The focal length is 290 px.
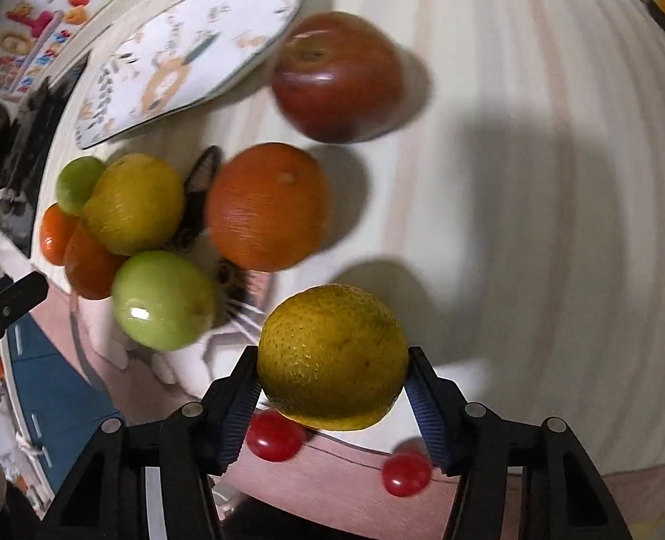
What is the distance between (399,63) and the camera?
94mm

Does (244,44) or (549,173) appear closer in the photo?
(549,173)

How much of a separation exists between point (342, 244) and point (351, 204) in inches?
0.80

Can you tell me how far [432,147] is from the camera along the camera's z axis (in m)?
0.131

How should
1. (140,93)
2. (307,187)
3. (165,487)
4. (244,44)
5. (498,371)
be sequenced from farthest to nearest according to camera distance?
1. (140,93)
2. (244,44)
3. (498,371)
4. (307,187)
5. (165,487)

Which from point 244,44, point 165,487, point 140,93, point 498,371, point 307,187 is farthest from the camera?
point 140,93

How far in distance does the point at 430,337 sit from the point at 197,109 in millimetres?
210

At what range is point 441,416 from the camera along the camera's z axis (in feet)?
0.225

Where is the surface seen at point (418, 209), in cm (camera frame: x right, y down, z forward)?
(4.0, -2.9, 13.3)

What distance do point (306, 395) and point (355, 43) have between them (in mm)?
125

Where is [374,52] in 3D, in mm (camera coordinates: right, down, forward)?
(16, -82, 88)

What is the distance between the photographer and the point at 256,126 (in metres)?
0.159

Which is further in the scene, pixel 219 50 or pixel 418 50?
pixel 219 50

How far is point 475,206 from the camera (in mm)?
125

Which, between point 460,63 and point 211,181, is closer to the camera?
point 460,63

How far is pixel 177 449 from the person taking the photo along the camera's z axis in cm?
5.3

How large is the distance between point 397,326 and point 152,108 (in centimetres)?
23.9

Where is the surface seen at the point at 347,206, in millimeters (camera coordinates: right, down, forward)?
(7, -31, 142)

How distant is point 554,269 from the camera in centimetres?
11.3

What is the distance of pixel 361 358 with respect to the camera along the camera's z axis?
3.39 inches

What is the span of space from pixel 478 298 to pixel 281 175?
0.100m

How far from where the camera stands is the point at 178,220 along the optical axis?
14.7cm

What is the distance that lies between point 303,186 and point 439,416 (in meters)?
0.084
